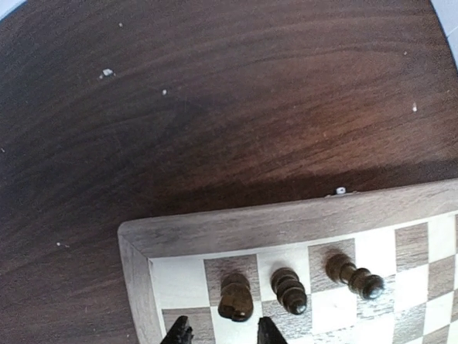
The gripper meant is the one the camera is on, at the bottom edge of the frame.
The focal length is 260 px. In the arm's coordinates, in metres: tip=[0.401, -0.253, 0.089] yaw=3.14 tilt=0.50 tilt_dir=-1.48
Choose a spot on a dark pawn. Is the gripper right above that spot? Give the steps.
Dark pawn: pixel (288, 287)
Where the gripper would land: (227, 313)
Offset right in the image ~ 0.029 m
Offset up in the image ~ 0.010 m
Image right, in the arm's axes = (cos(yaw), sin(yaw)) = (cos(3.14), sin(3.14)) = (-1.000, 0.002)
Image up, in the arm's axes = (-sin(yaw), cos(yaw)) = (-0.002, -1.000)
Move = offset right * image right + offset up * image up = 0.029 * (-1.000, 0.002) + 0.010 * (-0.002, -1.000) = (-0.029, -0.010) m
New position = tip + move = (0.401, -0.253) + (-0.029, -0.010) = (0.372, -0.263) m
Distance to move = sqrt((-0.029)**2 + (-0.010)**2) = 0.031 m
Lined up (within 0.02 m)? 0.031 >= 0.02, so no
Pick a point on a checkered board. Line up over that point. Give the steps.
Checkered board: pixel (408, 329)
Where the gripper would land: (227, 313)
Offset right in the image ~ 0.131 m
Offset up in the image ~ -0.042 m
Image right, in the arm's axes = (cos(yaw), sin(yaw)) = (cos(3.14), sin(3.14)) = (-1.000, 0.002)
Image up, in the arm's axes = (-sin(yaw), cos(yaw)) = (-0.002, -1.000)
Move = offset right * image right + offset up * image up = 0.131 * (-1.000, 0.002) + (-0.042) * (-0.002, -1.000) = (-0.131, 0.042) m
New position = tip + move = (0.401, -0.253) + (-0.131, 0.042) = (0.270, -0.211) m
Distance to move = sqrt((-0.131)**2 + 0.042**2) = 0.138 m
Lined up before moving (within 0.02 m)? 0.138 >= 0.02, so no
